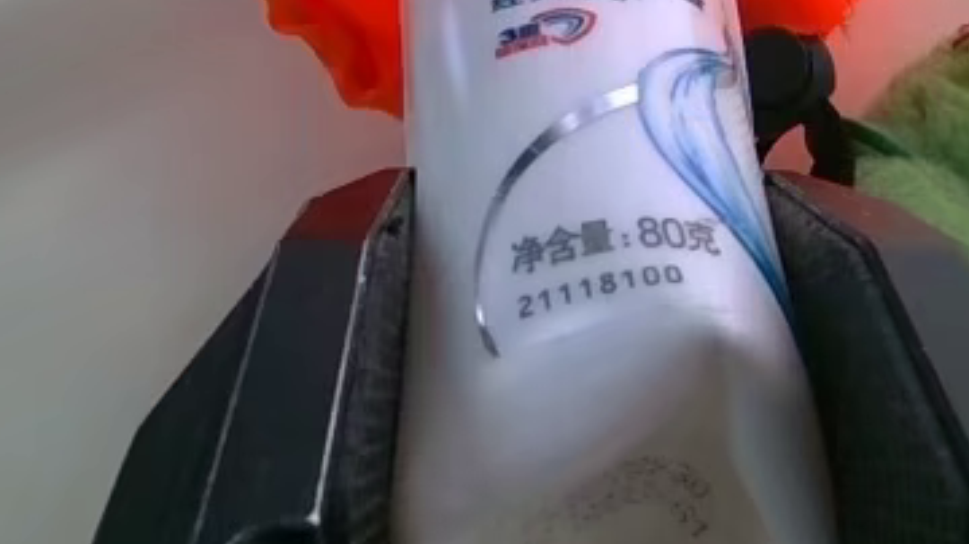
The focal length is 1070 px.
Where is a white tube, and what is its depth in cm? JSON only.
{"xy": [612, 469], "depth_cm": 7.0}
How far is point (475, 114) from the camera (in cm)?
9.0
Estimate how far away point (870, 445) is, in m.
0.07
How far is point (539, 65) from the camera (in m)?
0.09
